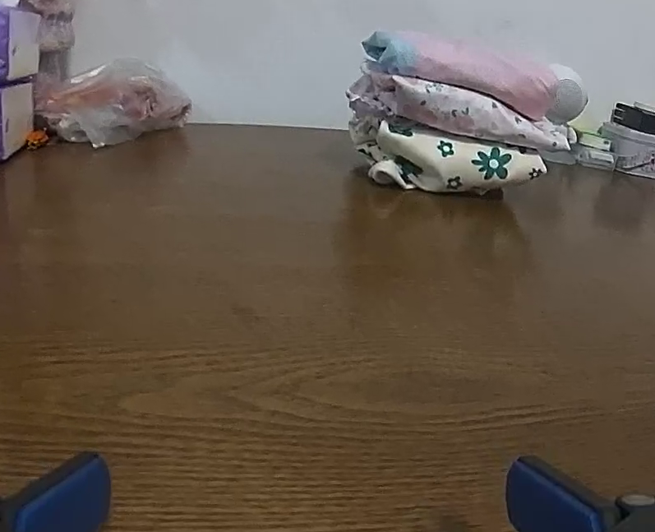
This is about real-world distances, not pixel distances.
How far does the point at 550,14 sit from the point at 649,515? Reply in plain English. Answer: Straight line: 842 mm.
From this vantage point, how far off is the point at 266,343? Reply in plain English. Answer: The camera is 261 mm from the point at 266,343.
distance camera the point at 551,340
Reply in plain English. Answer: It's 293 mm away.
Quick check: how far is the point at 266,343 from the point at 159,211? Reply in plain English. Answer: Close to 187 mm.
